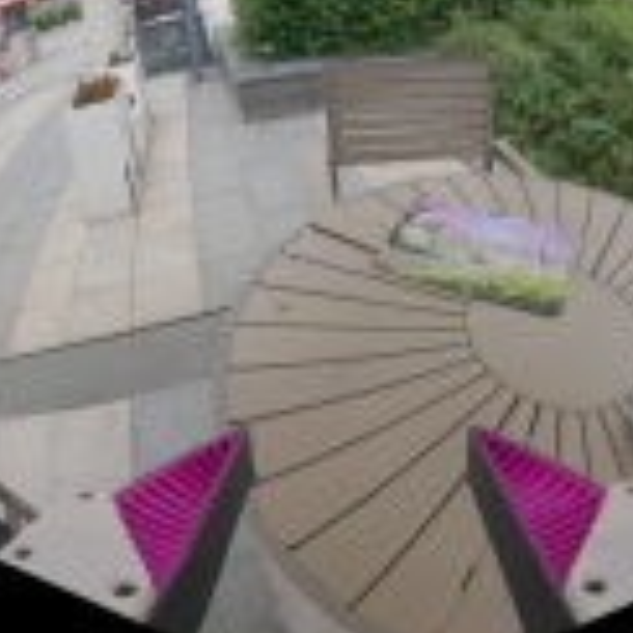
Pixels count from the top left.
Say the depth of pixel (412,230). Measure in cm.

Pixel (412,230) sits about 69.5 cm away.

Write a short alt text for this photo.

A gripper with magenta ridged fingers reaches toward a round patio table with a colourful landscape picture on it, near paving and greenery.

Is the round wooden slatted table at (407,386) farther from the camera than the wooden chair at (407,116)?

no

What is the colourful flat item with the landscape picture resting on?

It is resting on the round slatted table.

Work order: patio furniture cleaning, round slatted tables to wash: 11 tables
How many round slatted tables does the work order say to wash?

The work order says to wash 11 tables.

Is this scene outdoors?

Yes, it's outdoors.

